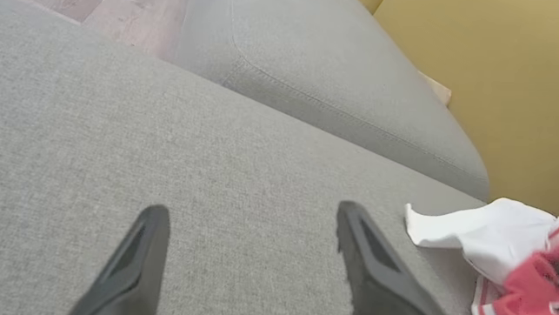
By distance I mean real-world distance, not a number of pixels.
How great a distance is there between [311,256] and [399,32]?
1.297 meters

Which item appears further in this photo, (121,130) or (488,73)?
(488,73)

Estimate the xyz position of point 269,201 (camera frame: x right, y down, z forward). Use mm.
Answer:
(-7, 29, 278)

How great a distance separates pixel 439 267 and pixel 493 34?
2.899 feet

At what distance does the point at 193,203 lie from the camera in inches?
9.36

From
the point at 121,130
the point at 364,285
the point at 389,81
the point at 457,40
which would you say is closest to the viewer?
the point at 364,285

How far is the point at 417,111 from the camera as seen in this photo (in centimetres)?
75.9

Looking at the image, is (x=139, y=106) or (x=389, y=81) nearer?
(x=139, y=106)

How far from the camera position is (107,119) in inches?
10.20

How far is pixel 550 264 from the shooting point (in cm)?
29.8

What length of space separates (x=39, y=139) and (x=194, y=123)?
0.114m

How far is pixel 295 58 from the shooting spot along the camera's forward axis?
650 millimetres

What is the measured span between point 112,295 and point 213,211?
0.542 feet

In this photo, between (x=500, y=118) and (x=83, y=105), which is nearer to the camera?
(x=83, y=105)

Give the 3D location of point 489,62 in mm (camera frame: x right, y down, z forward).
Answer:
(473, -214, 996)

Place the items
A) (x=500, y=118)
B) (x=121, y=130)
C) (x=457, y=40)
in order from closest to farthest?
1. (x=121, y=130)
2. (x=500, y=118)
3. (x=457, y=40)

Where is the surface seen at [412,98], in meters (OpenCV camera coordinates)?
(0.239, -0.105, 0.792)

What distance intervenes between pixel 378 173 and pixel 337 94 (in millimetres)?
260

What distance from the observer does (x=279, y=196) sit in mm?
286

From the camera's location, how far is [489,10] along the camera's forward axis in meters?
1.081

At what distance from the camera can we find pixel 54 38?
0.315 metres

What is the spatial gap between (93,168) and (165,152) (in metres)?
0.050

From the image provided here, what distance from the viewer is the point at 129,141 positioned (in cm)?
25.3
